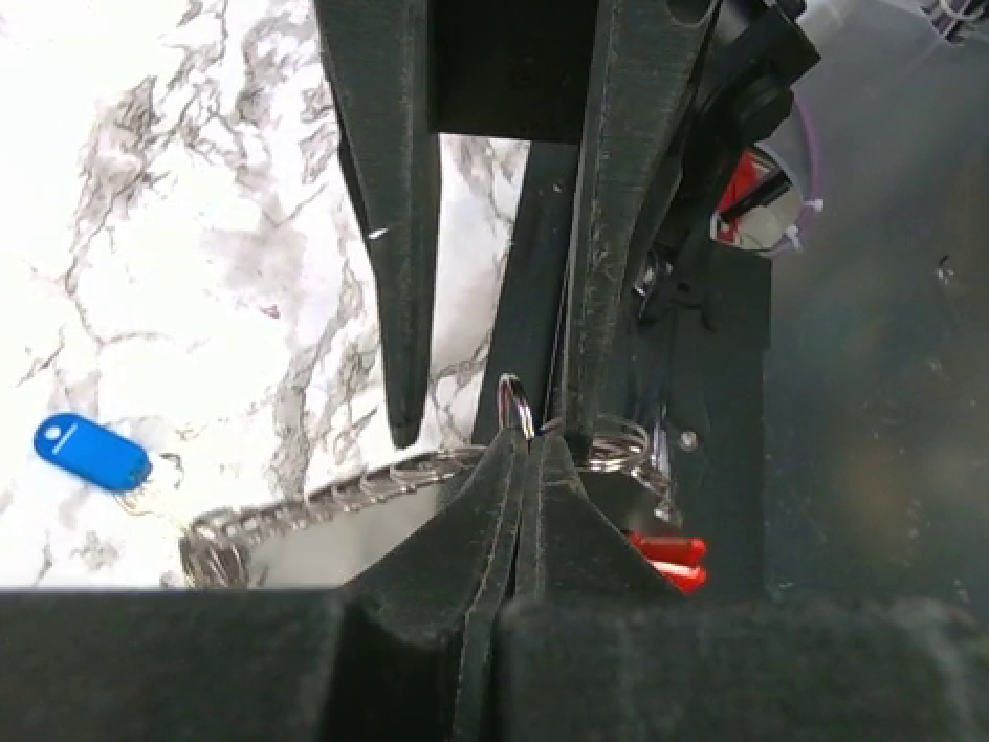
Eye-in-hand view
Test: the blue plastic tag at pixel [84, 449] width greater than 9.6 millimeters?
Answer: Yes
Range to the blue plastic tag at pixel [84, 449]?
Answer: 341 millimeters
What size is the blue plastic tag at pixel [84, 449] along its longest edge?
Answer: 49 millimeters
